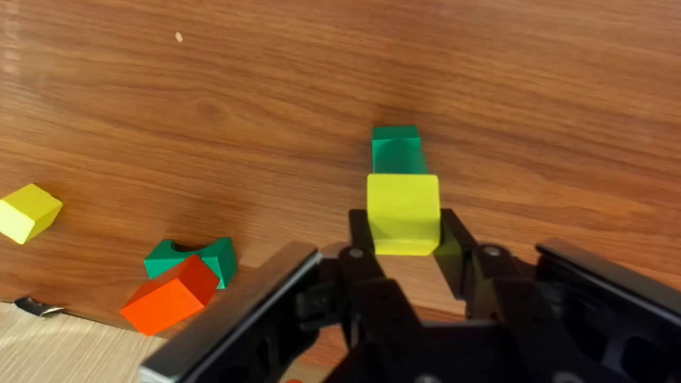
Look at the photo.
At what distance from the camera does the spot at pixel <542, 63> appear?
~25.0 centimeters.
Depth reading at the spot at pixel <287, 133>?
~28.6 centimeters.
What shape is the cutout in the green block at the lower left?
A curved arch
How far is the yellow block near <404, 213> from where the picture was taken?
~16.1 centimeters.
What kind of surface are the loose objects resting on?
A brown wood-grain surface
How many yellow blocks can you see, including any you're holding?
I can see two yellow blocks.
